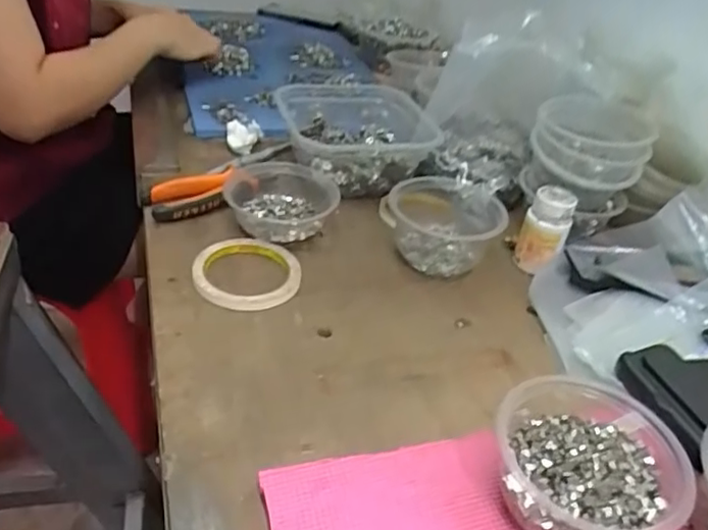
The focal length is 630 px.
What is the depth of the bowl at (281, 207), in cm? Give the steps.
Edges: (224, 198), (340, 198)
Physical size: about 12.3 cm
Size in pixels = 340 - 224 = 116 px
Distance = focal length * physical size / size in pixels = 630 * 12.3 / 116 = 66.8 cm
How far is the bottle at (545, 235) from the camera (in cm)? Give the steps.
Edges: (560, 187), (529, 274)
Physical size: about 9.3 cm
Size in pixels = sqrt((560 - 529)^2 + (274 - 187)^2) = 92 px
Distance = focal length * physical size / size in pixels = 630 * 9.3 / 92 = 63.7 cm
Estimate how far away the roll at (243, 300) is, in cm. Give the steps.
Edges: (191, 274), (302, 274)
Physical size: about 10.4 cm
Size in pixels = 302 - 191 = 111 px
Distance = focal length * physical size / size in pixels = 630 * 10.4 / 111 = 59.0 cm
